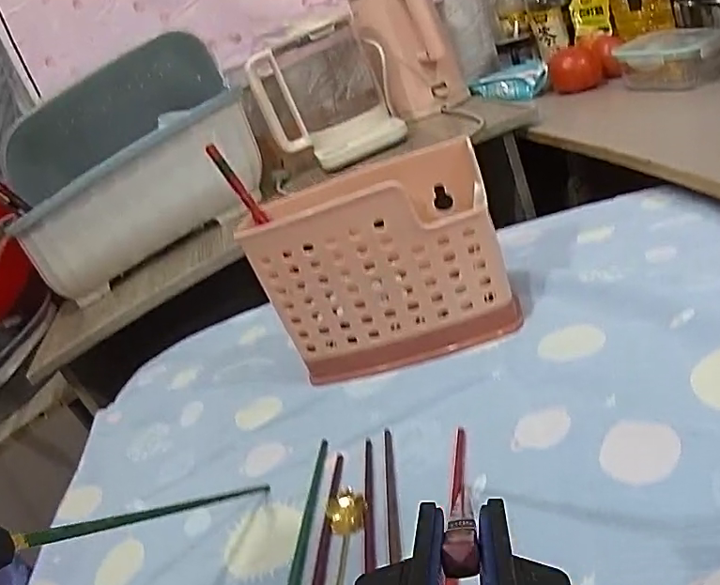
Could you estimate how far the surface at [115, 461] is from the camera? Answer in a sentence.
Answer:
The picture puts the surface at [115, 461] at a depth of 51.9 centimetres.
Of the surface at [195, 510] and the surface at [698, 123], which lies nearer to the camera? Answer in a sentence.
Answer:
Checking the surface at [195, 510] against the surface at [698, 123], the one with less depth is the surface at [195, 510].
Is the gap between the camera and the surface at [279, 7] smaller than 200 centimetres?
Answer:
yes
